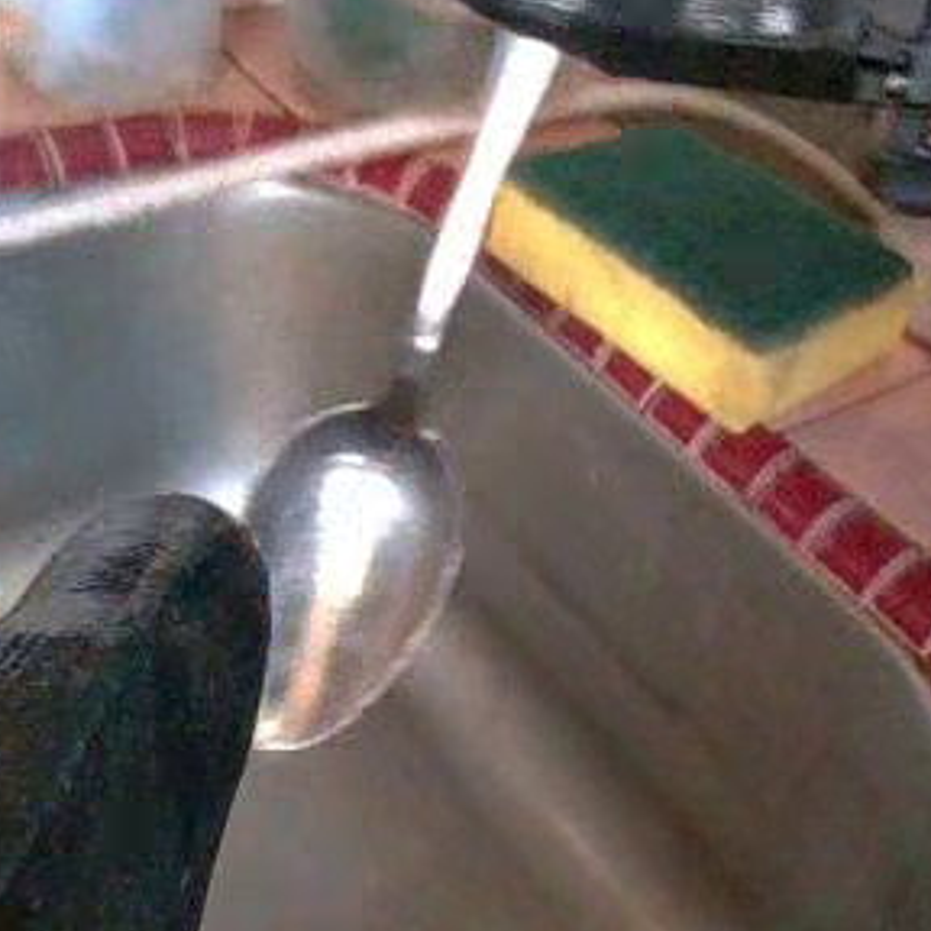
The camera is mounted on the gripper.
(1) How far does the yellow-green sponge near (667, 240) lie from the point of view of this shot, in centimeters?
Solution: That's 33.3 centimeters.
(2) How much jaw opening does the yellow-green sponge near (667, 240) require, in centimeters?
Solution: It's about 9.9 centimeters across.
